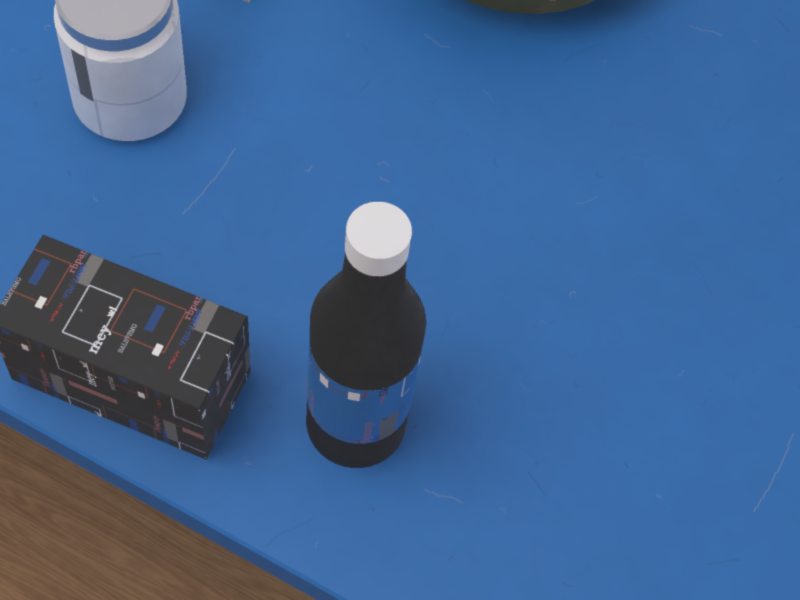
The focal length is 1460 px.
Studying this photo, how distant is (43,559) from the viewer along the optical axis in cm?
162.1

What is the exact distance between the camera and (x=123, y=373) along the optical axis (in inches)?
31.16

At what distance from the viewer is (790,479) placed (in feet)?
2.873

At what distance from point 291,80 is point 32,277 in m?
0.252

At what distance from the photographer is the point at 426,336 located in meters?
0.901

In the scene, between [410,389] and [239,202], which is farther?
[239,202]

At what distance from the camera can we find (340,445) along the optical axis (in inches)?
32.71

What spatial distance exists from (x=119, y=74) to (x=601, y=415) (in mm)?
357

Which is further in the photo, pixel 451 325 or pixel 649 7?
pixel 649 7

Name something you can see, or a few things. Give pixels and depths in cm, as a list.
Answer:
- box [124,346]: 79.9 cm

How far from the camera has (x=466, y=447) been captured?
0.870m

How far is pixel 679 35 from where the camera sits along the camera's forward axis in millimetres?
1022

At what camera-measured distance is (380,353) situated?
728mm

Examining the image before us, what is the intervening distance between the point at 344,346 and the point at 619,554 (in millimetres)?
232

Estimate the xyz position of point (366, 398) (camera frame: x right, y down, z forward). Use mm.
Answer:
(-18, 52, 766)

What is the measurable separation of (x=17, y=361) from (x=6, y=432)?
890mm

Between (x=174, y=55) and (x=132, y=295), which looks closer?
(x=132, y=295)

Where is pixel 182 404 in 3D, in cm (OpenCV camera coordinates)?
(-11.8, 5.7, 78.9)
